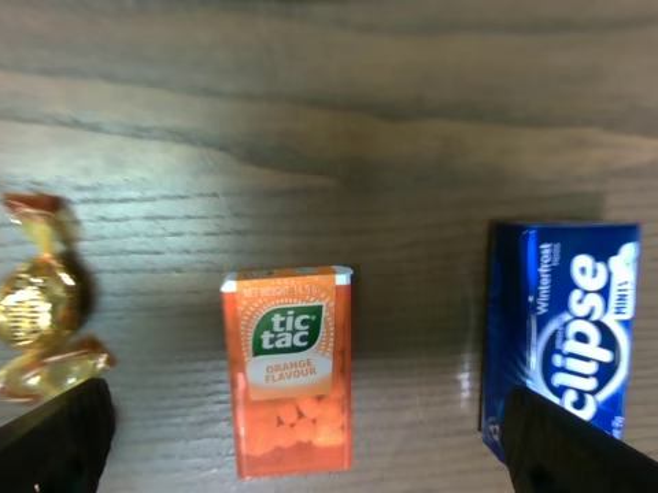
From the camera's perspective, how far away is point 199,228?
0.450 feet

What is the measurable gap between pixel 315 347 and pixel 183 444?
60 mm

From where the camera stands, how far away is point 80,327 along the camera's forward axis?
133mm

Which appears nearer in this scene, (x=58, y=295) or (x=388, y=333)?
(x=58, y=295)

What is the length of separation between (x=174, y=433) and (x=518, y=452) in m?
0.107

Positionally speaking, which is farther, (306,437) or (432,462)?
(432,462)

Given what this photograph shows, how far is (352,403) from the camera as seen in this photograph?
6.05 inches

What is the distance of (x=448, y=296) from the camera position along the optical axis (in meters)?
0.156

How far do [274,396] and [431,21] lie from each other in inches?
4.97

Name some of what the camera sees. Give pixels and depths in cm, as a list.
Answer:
- blue box [568, 341]: 13.4 cm
- desk [307, 111]: 13.9 cm
- orange box [289, 369]: 12.9 cm
- gold candy [41, 297]: 11.9 cm

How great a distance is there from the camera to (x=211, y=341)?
0.142 metres

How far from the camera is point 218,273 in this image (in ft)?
0.459

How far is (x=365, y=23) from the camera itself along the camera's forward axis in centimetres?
13.9

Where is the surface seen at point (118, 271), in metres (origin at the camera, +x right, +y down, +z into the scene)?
(-0.066, 0.008, 0.134)

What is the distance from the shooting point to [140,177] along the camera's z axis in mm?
132

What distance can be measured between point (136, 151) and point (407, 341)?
10.8 centimetres

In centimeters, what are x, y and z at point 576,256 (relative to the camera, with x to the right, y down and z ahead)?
(7.1, 0.3, 13.3)
